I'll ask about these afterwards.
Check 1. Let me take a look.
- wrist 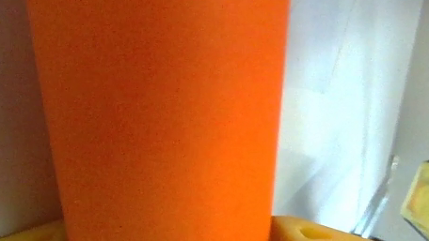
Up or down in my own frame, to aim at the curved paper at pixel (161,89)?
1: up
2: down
1
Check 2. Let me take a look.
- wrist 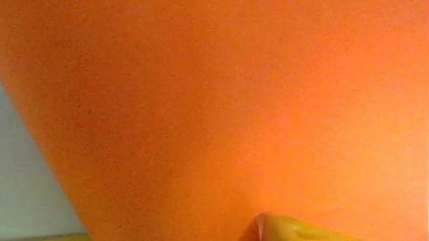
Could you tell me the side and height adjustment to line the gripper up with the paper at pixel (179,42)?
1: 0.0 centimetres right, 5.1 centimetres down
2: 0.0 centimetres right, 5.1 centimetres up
2
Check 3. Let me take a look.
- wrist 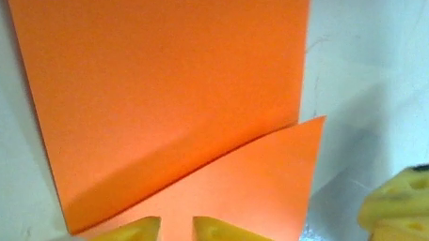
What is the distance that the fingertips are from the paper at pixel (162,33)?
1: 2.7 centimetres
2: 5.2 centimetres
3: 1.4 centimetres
2
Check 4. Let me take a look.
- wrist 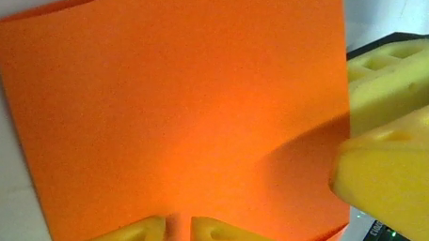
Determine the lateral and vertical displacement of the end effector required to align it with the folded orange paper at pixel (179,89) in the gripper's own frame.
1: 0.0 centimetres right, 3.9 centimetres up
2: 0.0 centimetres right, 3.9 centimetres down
1
